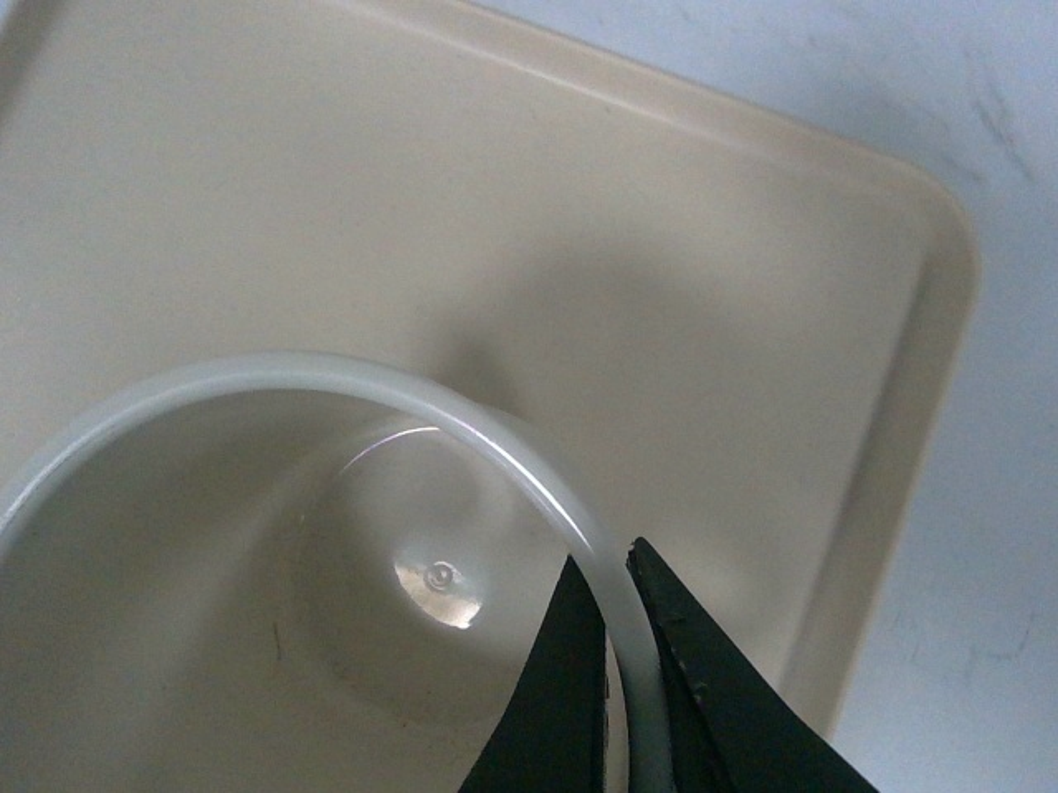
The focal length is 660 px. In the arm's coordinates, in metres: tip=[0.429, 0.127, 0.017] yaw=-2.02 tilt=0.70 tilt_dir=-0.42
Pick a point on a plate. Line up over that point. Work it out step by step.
Plate: pixel (660, 217)
Going straight down, the gripper lands at: (581, 552)
Gap right in the image: about 0.030 m
Gap up in the image: about 0.098 m
Image right, in the arm's axes = (cos(yaw), sin(yaw)) = (cos(-2.02), sin(-2.02)) = (-0.434, -0.901)
Image up, in the arm's axes = (-sin(yaw), cos(yaw)) = (0.901, -0.434)
Move = gap right * image right + gap up * image up = 0.030 * (-0.434, -0.901) + 0.098 * (0.901, -0.434) = (0.075, -0.070) m
Target = tip + move = (0.429, 0.127) + (0.075, -0.070) = (0.504, 0.057) m
Length of the move = sqrt(0.075^2 + (-0.070)^2) = 0.103 m
Lined up before moving (within 0.02 m)? 0.103 >= 0.02, so no
